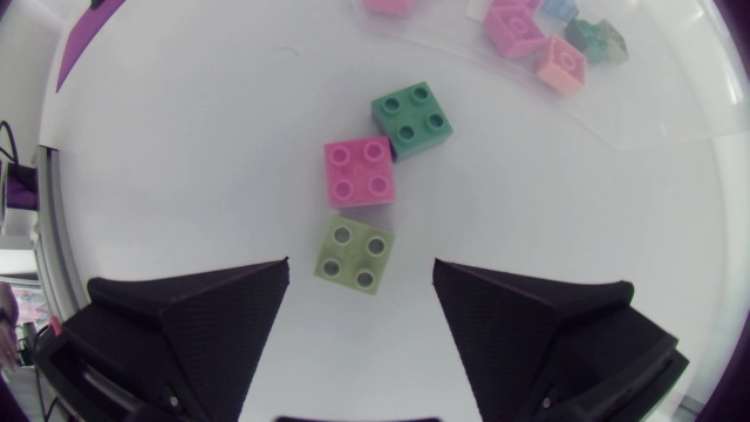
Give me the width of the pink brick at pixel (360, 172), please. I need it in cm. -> That'd be about 3.1 centimeters.
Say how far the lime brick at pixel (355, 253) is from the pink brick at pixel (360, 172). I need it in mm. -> Estimated: 37 millimeters.
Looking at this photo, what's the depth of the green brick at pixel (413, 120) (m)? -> The depth is 0.126 meters.
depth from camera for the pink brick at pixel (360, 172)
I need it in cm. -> Roughly 12.3 centimeters.
